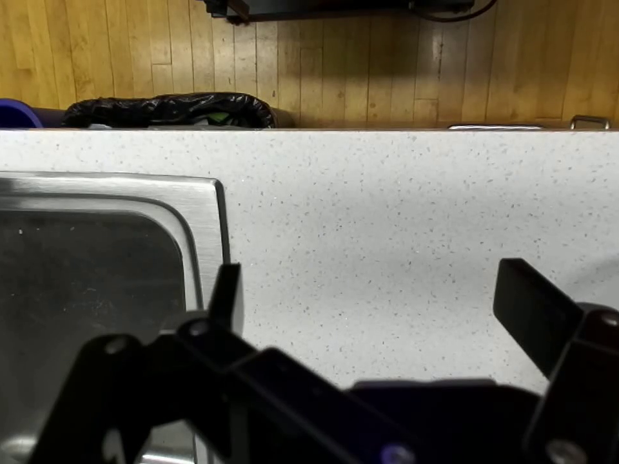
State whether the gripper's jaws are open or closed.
open
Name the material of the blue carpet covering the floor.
There is no blue carpet; the floor is made of yellowish-brown wooden planks.
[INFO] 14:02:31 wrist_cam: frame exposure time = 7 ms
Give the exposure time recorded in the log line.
7 ms
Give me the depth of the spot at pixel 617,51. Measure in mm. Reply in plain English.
From the lens, the spot at pixel 617,51 is about 1142 mm away.
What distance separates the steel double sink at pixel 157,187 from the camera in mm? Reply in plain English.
In this image, the depth of the steel double sink at pixel 157,187 is roughly 432 mm.
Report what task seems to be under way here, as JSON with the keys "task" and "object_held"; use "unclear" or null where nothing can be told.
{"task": "unclear", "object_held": null}
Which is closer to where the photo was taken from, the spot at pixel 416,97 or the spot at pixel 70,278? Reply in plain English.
Weighing the spot at pixel 416,97 against the spot at pixel 70,278 for camera distance, the nearer is the spot at pixel 70,278.
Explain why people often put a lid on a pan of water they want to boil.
A lid traps heat and steam, so the water boils sooner.
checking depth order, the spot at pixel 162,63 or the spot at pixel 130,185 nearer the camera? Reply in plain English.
Looking at the spot at pixel 162,63 and the spot at pixel 130,185, what sits nearer the lens is the spot at pixel 130,185.
